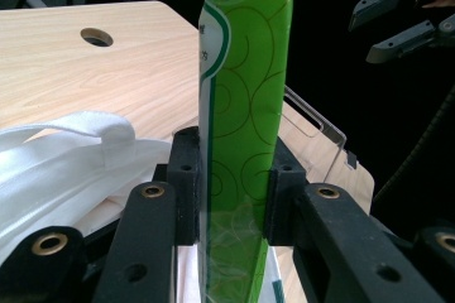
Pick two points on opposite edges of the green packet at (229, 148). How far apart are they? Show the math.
Real span: about 2.2 cm
Endpoints: (200, 146), (273, 153)
Span in pixels = sqrt((273 - 200)^2 + (153 - 146)^2) = 73 px
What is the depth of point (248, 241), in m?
0.092
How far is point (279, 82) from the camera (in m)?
0.075
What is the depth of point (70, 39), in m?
0.401
